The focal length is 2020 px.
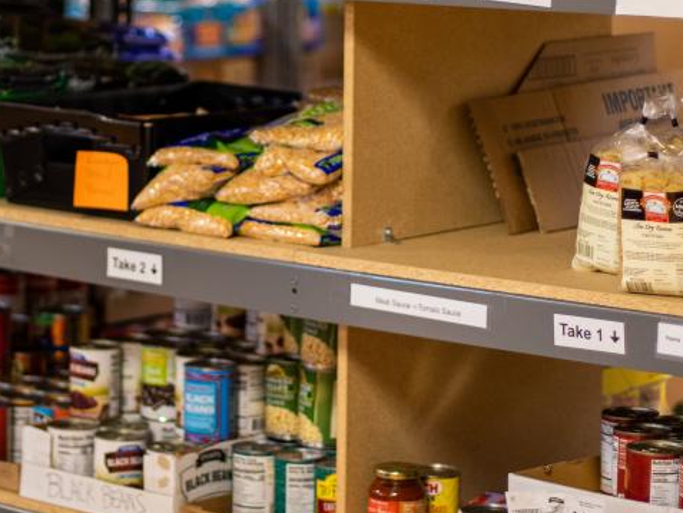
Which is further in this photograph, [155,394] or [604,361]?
[155,394]

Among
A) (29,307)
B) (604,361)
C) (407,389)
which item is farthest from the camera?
(29,307)

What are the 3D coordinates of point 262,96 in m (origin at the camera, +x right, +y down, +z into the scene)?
(-0.15, -0.30, 3.83)

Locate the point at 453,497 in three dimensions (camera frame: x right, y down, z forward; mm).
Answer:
(169, 364, 3093)

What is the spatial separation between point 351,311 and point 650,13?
2.18ft

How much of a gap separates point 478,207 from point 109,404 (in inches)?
29.8

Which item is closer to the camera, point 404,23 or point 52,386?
point 404,23

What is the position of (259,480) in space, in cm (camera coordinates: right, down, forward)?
(-13, 35, 318)

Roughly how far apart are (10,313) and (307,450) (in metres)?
1.01

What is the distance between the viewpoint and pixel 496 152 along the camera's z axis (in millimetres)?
3220

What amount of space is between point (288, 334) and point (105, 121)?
18.6 inches

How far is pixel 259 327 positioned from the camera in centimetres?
352

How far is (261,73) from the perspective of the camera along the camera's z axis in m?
10.3

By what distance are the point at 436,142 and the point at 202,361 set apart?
1.86 ft

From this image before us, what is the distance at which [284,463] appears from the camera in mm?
3154

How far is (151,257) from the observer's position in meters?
3.21

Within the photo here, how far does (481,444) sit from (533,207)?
0.41 metres

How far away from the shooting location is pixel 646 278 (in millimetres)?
2696

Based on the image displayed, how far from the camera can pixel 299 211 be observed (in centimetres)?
313

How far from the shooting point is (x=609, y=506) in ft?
9.14

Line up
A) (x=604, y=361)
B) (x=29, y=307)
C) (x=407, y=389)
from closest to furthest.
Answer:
(x=604, y=361) → (x=407, y=389) → (x=29, y=307)

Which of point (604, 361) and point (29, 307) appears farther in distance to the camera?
point (29, 307)

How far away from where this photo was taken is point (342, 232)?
3.08 meters
